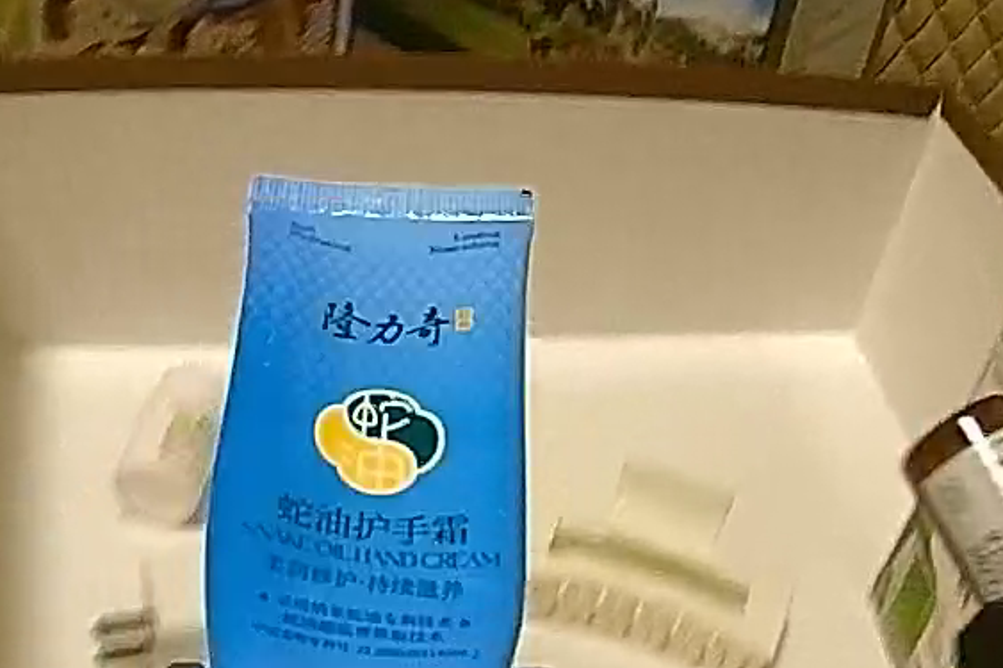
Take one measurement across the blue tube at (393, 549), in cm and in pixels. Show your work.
True span ≈ 4.0 cm
Endpoints: (207, 540), (523, 556)
Span in pixels = √((523 − 207)² + (556 − 540)²) = 316 px
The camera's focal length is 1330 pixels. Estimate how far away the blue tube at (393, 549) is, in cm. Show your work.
Distance = focal length × true span / span in pixels = 1330 × 4.0 / 316 = 16.8 cm
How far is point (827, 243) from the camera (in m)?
0.47
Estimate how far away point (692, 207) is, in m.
0.45
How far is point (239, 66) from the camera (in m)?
0.39
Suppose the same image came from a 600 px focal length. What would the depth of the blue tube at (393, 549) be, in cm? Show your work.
Distance = focal length × true span / span in pixels = 600 × 4.0 / 316 = 7.6 cm
